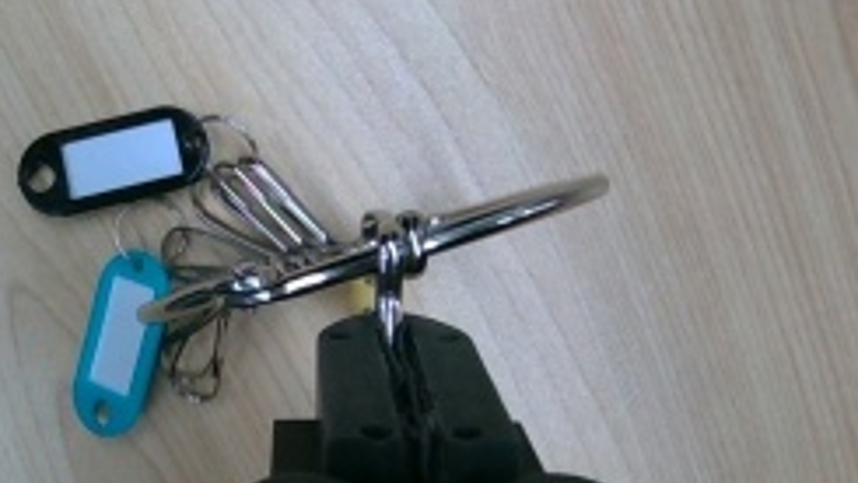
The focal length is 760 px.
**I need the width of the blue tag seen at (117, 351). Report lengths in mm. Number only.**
19

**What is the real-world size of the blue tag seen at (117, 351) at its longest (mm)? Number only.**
47

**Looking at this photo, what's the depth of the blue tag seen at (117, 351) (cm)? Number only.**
18.9

